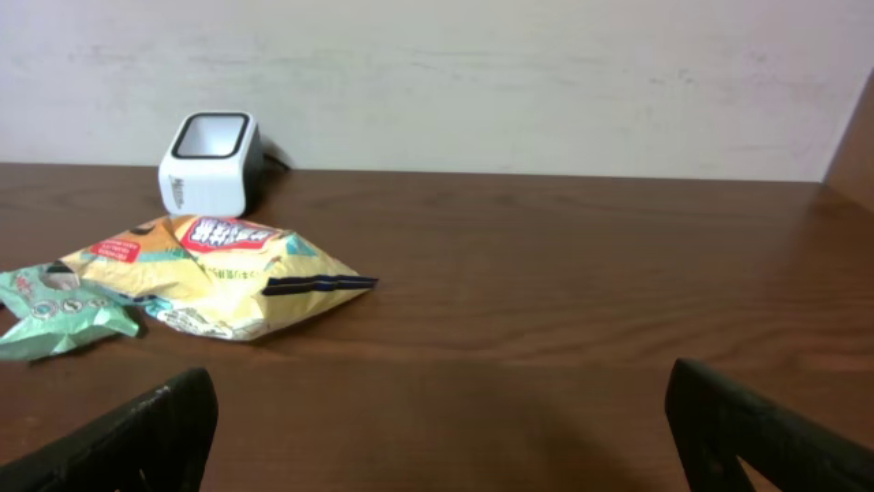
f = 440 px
Could you estimate how far the teal wrapper @ 68,315 is from the fingertips of the gripper, in cm? Format: JSON
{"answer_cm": 33.7}
How far should you strafe to line up with the white-and-yellow plastic snack bag @ 228,278, in cm? Format: JSON Positive means left.
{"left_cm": 15.2}
In the direction the gripper is pointing, how far off is the white-and-yellow plastic snack bag @ 228,278, in cm? Format: JSON
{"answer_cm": 21.4}
